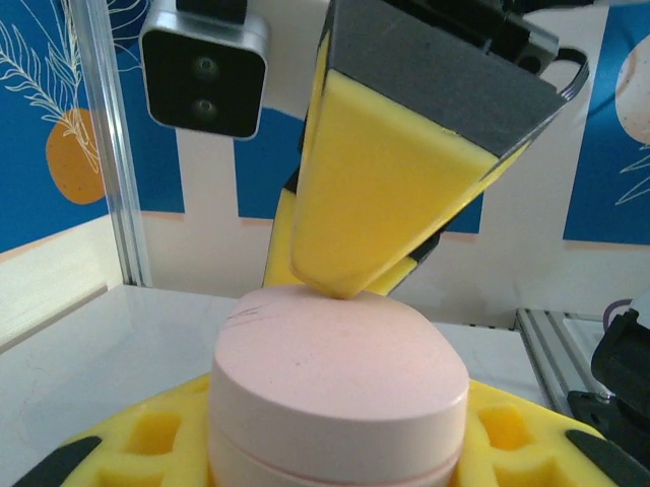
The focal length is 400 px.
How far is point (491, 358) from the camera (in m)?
0.53
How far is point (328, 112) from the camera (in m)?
0.07
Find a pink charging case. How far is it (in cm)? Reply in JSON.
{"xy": [335, 393], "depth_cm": 5.0}
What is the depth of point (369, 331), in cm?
7.0
